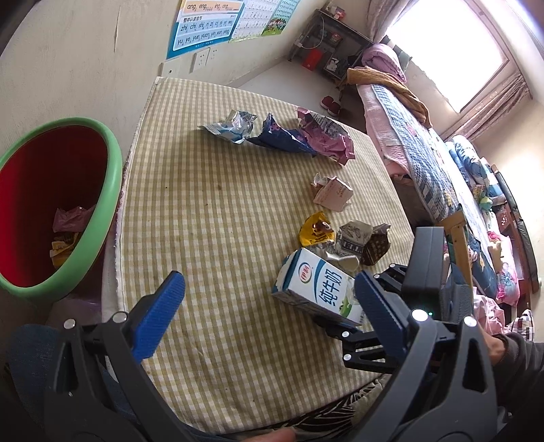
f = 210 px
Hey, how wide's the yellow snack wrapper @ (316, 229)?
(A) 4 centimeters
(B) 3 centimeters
(A)
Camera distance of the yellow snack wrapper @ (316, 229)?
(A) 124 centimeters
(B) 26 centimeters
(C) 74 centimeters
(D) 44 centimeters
(B)
